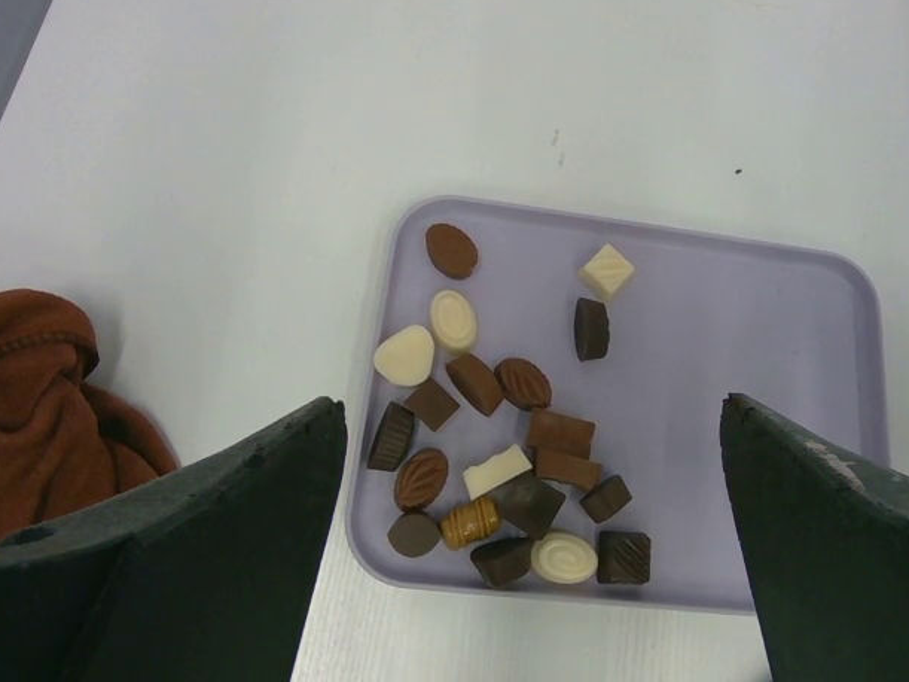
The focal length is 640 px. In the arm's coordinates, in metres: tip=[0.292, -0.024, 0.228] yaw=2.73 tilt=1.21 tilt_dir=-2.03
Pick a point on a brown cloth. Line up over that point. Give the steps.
Brown cloth: pixel (23, 444)
Spot straight below the gripper: (488, 483)
Error right in the picture ~ -0.206 m
Error up in the picture ~ 0.013 m
Picture right, in the arm's axes = (cos(yaw), sin(yaw)) = (cos(2.73), sin(2.73)) = (-0.916, 0.400)
Picture up, in the arm's axes = (-sin(yaw), cos(yaw)) = (-0.400, -0.916)
Move = error right * picture right + error up * picture up = -0.206 * (-0.916, 0.400) + 0.013 * (-0.400, -0.916) = (0.183, -0.094) m
Goal = tip + move = (0.292, -0.024) + (0.183, -0.094) = (0.475, -0.118) m
Length of the move = sqrt(0.183**2 + (-0.094)**2) = 0.206 m
Lined up to begin with (within 0.02 m)? 0.206 >= 0.02, so no
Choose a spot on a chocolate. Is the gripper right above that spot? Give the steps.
Chocolate: pixel (522, 380)
Spot straight below the gripper: (488, 483)
Error right in the picture ~ 0.018 m
Error up in the picture ~ 0.056 m
Picture right, in the arm's axes = (cos(yaw), sin(yaw)) = (cos(2.73), sin(2.73)) = (-0.916, 0.400)
Picture up, in the arm's axes = (-sin(yaw), cos(yaw)) = (-0.400, -0.916)
Move = error right * picture right + error up * picture up = 0.018 * (-0.916, 0.400) + 0.056 * (-0.400, -0.916) = (-0.039, -0.044) m
Goal = tip + move = (0.292, -0.024) + (-0.039, -0.044) = (0.253, -0.068) m
Length of the move = sqrt((-0.039)**2 + (-0.044)**2) = 0.059 m
Lined up (within 0.02 m)? 0.059 >= 0.02, so no
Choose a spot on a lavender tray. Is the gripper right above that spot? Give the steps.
Lavender tray: pixel (741, 316)
Spot straight below the gripper: (488, 483)
Error right in the picture ~ 0.158 m
Error up in the picture ~ 0.104 m
Picture right, in the arm's axes = (cos(yaw), sin(yaw)) = (cos(2.73), sin(2.73)) = (-0.916, 0.400)
Picture up, in the arm's axes = (-sin(yaw), cos(yaw)) = (-0.400, -0.916)
Move = error right * picture right + error up * picture up = 0.158 * (-0.916, 0.400) + 0.104 * (-0.400, -0.916) = (-0.186, -0.032) m
Goal = tip + move = (0.292, -0.024) + (-0.186, -0.032) = (0.106, -0.056) m
Length of the move = sqrt((-0.186)**2 + (-0.032)**2) = 0.189 m
Lined up (within 0.02 m)? 0.189 >= 0.02, so no
